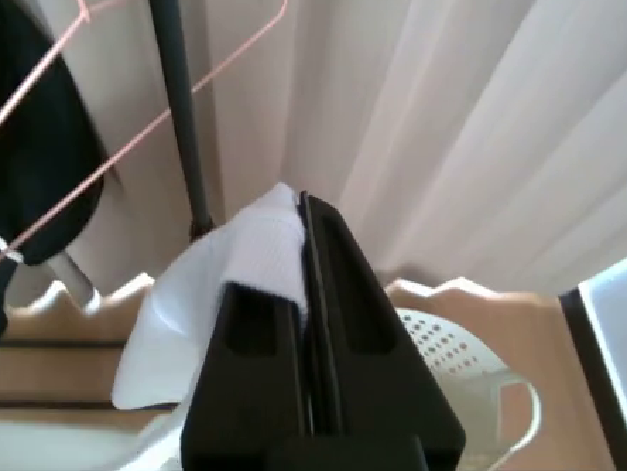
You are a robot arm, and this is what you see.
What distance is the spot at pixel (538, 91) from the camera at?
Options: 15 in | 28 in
28 in
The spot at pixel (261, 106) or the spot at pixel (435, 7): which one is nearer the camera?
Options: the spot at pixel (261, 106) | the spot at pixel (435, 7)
the spot at pixel (435, 7)
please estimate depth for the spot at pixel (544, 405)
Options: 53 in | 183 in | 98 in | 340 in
53 in
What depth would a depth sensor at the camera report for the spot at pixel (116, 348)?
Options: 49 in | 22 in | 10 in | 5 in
49 in
